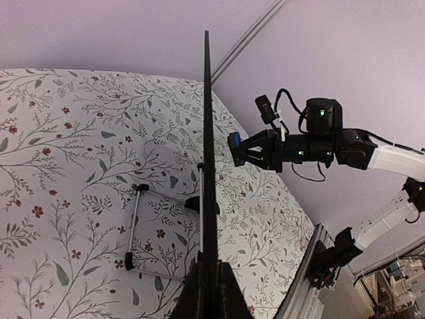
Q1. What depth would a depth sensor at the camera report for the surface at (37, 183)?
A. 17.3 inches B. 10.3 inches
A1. B

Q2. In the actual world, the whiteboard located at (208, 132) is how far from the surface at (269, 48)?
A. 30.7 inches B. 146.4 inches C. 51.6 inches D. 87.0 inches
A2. A

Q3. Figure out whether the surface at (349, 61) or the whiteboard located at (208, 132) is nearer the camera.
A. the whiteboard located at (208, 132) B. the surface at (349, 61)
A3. A

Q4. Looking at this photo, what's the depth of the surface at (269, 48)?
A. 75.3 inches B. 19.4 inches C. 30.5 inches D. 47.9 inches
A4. C

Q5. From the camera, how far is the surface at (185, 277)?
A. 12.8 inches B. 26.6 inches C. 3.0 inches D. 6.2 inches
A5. A

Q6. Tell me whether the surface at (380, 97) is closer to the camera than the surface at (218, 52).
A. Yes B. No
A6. A

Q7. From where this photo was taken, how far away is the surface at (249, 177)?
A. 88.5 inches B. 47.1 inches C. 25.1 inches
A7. C

